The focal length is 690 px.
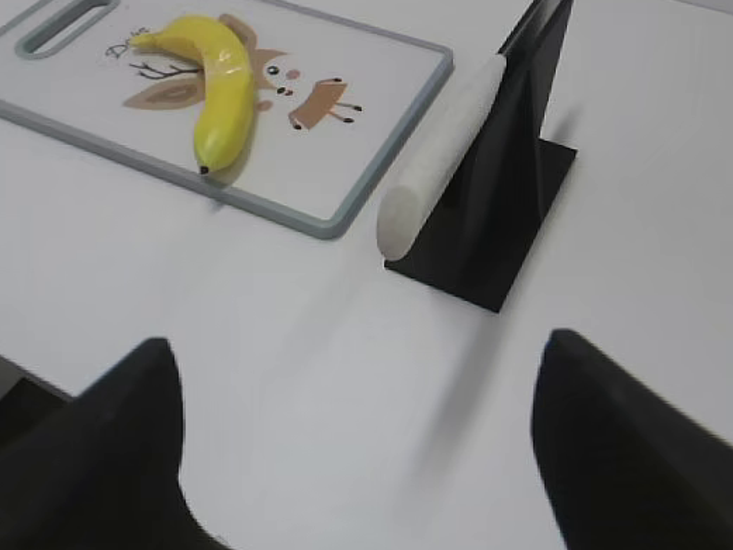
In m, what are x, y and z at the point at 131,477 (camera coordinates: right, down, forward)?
(-0.033, 0.028, 0.099)

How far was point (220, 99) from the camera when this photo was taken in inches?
18.89

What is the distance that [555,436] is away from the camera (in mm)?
113

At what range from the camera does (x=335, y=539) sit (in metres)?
0.34

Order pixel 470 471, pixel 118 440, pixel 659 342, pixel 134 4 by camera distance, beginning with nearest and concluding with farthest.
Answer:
pixel 118 440 → pixel 470 471 → pixel 659 342 → pixel 134 4

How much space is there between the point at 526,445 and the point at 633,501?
0.954ft

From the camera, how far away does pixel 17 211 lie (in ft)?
1.53

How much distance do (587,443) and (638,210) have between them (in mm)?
397

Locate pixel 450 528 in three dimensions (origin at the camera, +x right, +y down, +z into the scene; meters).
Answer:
(0.041, 0.122, 0.341)

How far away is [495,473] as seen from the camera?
0.36 m

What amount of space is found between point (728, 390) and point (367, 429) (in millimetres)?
198

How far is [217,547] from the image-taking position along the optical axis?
0.34m

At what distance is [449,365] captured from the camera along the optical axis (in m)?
0.39

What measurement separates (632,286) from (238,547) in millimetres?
269

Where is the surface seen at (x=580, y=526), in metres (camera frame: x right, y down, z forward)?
(0.032, 0.037, 0.104)

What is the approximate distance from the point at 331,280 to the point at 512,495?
16.3 centimetres

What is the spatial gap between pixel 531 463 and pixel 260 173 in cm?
25.8

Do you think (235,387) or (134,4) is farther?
(134,4)

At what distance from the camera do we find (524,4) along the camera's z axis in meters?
0.60

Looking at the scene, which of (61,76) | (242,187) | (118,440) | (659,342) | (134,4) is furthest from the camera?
(134,4)

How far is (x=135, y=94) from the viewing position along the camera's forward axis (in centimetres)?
52.8

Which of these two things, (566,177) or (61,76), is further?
(61,76)

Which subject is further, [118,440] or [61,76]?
[61,76]
